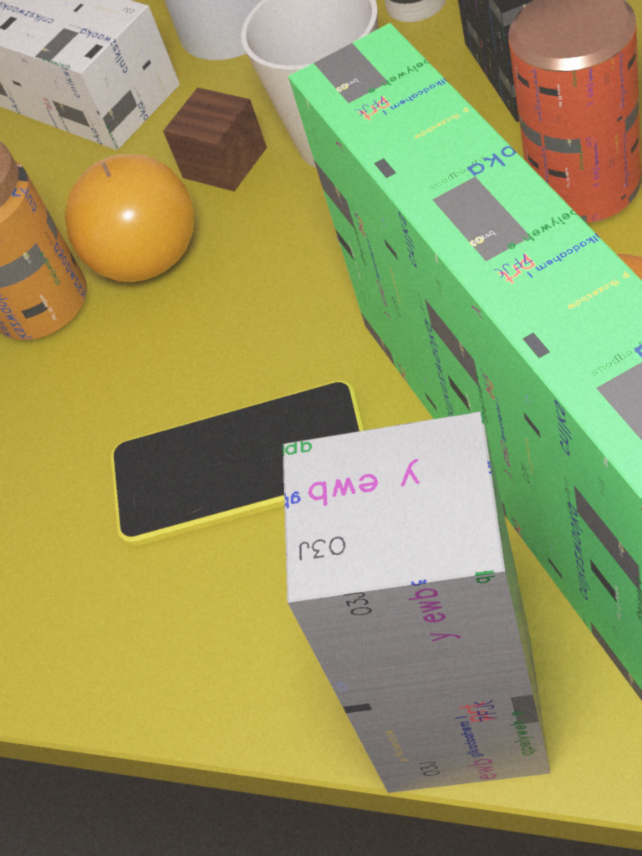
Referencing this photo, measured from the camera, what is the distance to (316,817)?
1245 mm

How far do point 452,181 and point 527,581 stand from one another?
0.680ft

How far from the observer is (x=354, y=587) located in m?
0.434

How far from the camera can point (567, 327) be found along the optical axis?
0.482 meters

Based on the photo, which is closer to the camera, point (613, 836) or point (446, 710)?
point (446, 710)

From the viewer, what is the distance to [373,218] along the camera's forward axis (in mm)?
589

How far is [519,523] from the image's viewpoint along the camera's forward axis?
24.97 inches

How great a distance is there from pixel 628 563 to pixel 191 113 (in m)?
0.467

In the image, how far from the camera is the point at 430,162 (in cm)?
54.7

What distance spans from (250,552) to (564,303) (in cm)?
25.7

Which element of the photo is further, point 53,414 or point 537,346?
point 53,414

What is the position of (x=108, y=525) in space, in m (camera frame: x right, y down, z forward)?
(-0.117, 0.053, 0.710)

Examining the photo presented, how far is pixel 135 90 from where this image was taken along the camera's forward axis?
88.2 centimetres

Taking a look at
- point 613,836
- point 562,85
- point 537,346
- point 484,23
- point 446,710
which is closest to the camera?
point 537,346

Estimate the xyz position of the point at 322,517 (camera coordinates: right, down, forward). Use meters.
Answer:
(0.000, 0.031, 0.453)

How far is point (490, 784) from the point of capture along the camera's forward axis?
1.906ft

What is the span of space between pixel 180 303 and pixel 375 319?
14.5cm
